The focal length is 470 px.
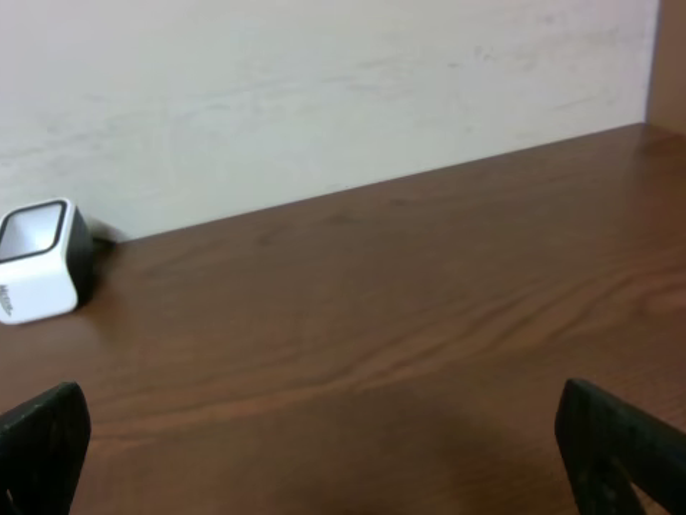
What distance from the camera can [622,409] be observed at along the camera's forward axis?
0.081m

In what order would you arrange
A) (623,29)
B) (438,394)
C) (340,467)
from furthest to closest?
(623,29) > (438,394) > (340,467)

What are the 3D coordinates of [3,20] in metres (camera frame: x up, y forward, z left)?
(0.238, 0.442, 0.341)

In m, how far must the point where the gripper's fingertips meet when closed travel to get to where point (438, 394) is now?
0.222

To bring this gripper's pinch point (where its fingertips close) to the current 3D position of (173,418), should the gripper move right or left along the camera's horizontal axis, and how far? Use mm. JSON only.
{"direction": "left", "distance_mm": 113}

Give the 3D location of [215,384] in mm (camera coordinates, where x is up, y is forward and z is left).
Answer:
(-94, 339, 95)

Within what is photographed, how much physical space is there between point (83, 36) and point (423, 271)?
16.49 inches

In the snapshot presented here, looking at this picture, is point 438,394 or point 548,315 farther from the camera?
point 548,315

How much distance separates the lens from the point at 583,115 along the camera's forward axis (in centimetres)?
60.8

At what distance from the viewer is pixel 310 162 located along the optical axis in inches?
22.57

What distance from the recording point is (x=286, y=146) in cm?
55.8

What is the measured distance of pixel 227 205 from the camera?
22.90 inches

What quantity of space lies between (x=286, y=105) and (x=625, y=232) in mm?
368

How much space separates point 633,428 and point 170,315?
0.405 meters

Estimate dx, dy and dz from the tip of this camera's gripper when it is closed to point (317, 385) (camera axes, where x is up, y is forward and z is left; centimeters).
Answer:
(-5.4, 22.7, 1.2)

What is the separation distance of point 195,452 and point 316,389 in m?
0.088

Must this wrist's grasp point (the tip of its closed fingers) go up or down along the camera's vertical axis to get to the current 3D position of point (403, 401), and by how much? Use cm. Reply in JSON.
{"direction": "down", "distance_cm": 5.8}

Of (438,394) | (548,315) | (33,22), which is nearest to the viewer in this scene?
(438,394)

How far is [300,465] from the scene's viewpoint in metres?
0.271

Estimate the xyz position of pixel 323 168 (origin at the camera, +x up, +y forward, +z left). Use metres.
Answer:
(0.112, 0.580, 0.025)

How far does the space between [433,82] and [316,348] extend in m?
0.363

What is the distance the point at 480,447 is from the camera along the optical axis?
264 millimetres

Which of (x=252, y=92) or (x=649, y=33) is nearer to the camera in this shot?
(x=252, y=92)

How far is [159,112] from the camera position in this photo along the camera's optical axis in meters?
0.512

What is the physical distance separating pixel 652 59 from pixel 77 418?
715 mm

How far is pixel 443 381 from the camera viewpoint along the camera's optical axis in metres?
0.309

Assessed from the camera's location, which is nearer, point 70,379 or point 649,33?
point 70,379
